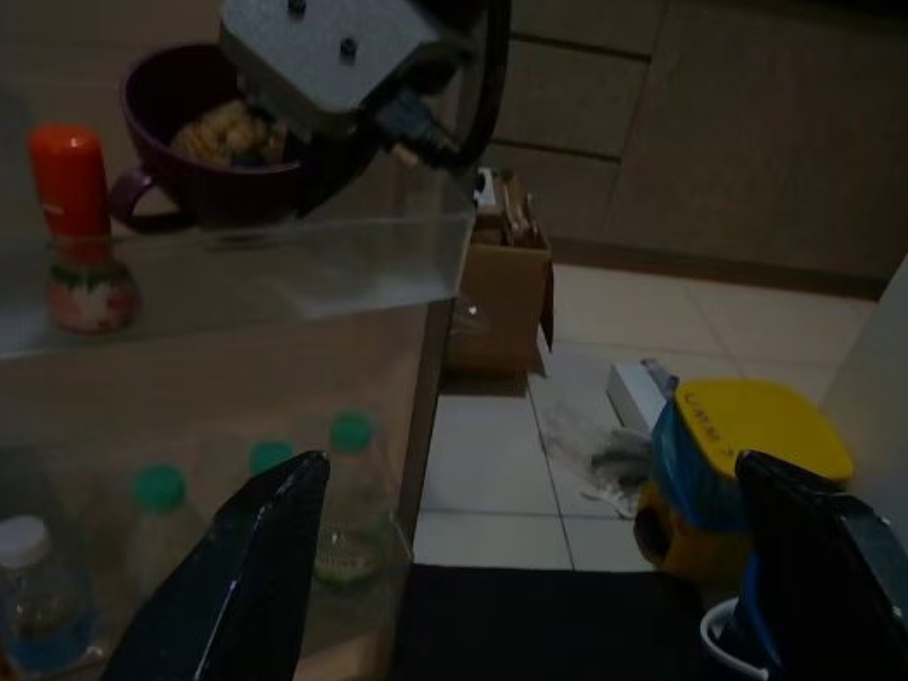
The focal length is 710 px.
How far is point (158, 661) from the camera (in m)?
0.07
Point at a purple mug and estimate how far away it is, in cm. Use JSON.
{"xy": [180, 82], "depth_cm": 32.0}
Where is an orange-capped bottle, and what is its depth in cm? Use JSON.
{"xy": [92, 289], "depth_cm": 31.1}
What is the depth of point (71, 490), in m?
0.49
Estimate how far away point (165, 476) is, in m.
0.43
